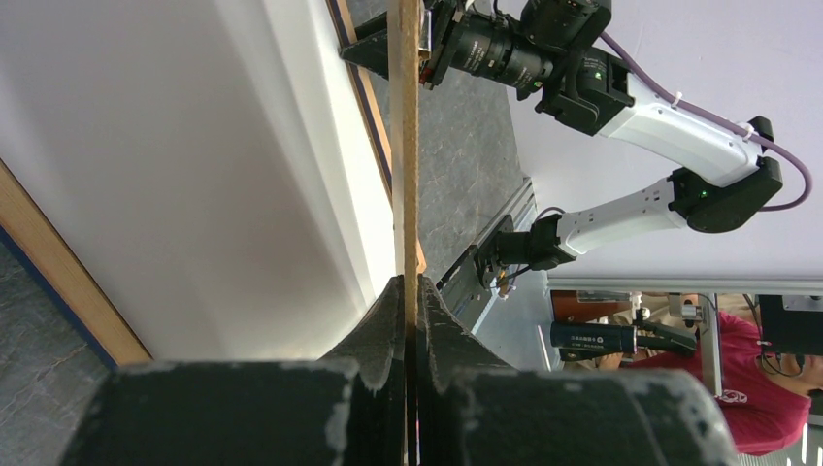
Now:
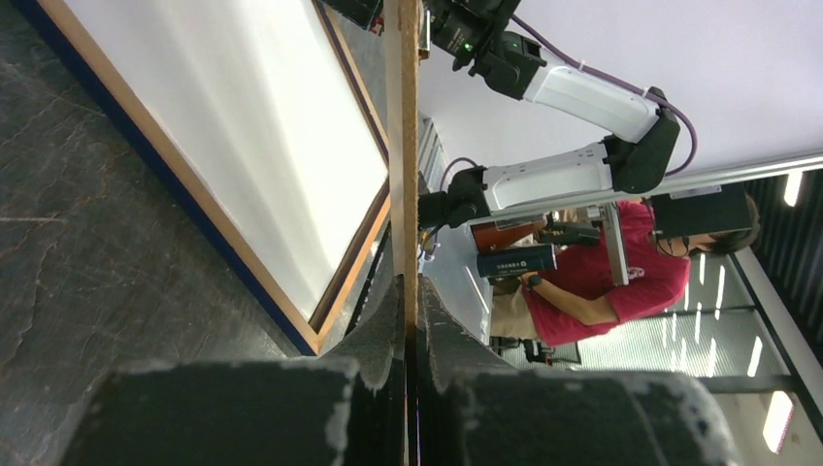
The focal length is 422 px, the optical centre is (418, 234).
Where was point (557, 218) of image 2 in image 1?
[648, 316]
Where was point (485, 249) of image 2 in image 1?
[562, 319]
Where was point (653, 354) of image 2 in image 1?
out of view
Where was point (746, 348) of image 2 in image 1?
out of view
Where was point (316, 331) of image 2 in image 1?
hidden
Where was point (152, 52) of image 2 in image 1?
[328, 37]
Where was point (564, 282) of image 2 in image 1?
hidden
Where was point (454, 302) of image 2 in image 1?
[519, 352]
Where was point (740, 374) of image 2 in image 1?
out of view
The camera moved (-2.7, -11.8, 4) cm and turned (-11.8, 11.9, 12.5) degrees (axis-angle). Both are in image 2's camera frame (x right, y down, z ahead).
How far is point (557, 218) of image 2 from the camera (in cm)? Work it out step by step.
Match in image 1: (648, 316)
Lens distortion: small
Without the rotation = (648, 316) rotated by (11.8, -11.9, -12.5) degrees = (546, 188)
Parallax in y = 188 - 218 = -30 px
Pixels from centre = 188 - 234 = -46 px
Depth = (focal length × move down - pixels from centre × move ahead) / parallax = (422 × (-11.8) - (-46) × 4) / (-30) = (-4979.6 - (-184)) / (-30) = -4795.6 / (-30) = 159.9 cm
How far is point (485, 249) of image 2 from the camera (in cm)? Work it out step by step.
Match in image 1: (562, 319)
Lens distortion: small
Without the rotation = (562, 319) rotated by (11.8, -11.9, -12.5) degrees = (473, 208)
Parallax in y = 208 - 249 = -41 px
Pixels from centre = 208 - 234 = -26 px
Depth = (focal length × move down - pixels from centre × move ahead) / parallax = (422 × (-11.8) - (-26) × 4) / (-41) = (-4979.6 - (-104)) / (-41) = -4875.6 / (-41) = 118.9 cm
